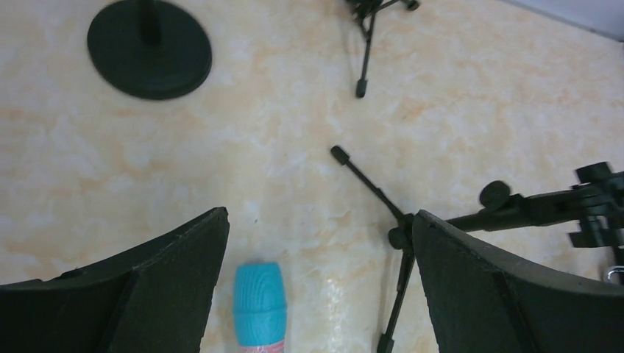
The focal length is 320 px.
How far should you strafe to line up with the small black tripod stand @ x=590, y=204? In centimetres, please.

Right 15.7 centimetres.

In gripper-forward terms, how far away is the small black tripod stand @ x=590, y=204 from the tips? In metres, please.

0.023 metres.

